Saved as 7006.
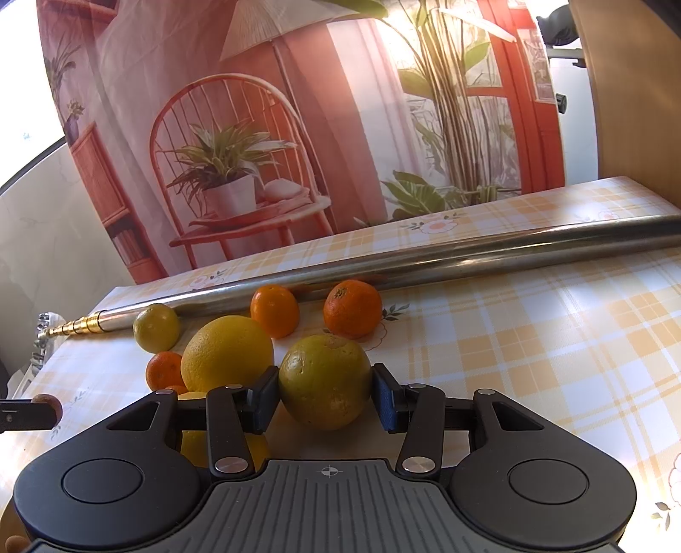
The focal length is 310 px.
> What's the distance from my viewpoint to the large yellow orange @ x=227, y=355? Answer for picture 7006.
172 millimetres
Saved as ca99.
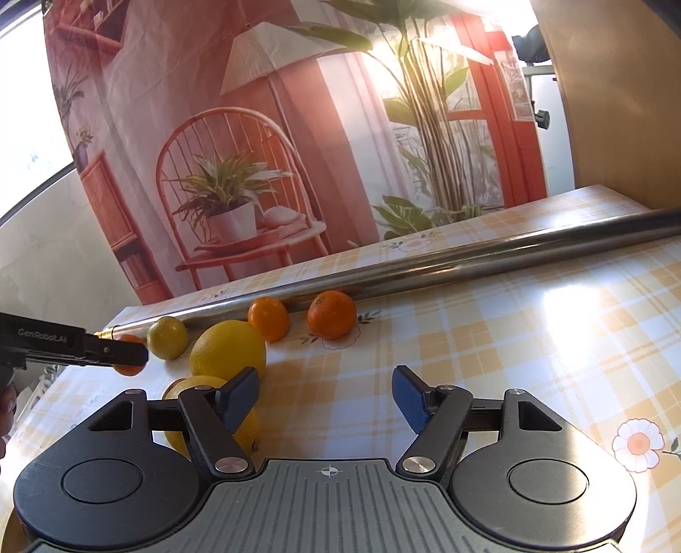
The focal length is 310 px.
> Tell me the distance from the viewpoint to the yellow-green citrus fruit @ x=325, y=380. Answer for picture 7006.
118 millimetres
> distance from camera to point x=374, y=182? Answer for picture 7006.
616 millimetres
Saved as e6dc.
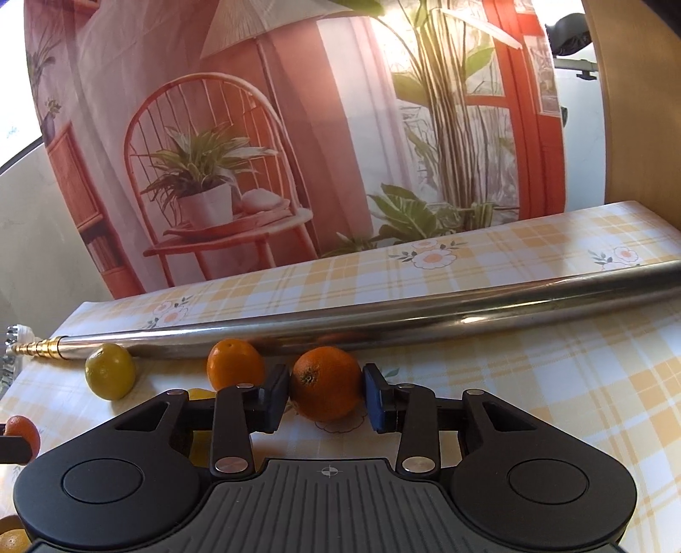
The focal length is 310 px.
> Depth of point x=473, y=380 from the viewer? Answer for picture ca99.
169 millimetres
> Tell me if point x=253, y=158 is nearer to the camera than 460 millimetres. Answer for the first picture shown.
no
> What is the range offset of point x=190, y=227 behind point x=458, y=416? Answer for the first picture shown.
697 millimetres
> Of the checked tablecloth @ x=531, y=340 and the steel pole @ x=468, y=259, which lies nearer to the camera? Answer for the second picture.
the checked tablecloth
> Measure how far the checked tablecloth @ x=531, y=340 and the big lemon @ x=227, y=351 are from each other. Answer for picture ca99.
204 millimetres
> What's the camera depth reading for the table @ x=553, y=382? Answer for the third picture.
134 millimetres
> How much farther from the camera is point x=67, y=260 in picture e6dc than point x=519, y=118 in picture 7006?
511 millimetres
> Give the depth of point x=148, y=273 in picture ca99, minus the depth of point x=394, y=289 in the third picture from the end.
691 millimetres
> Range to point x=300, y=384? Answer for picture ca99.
222 millimetres
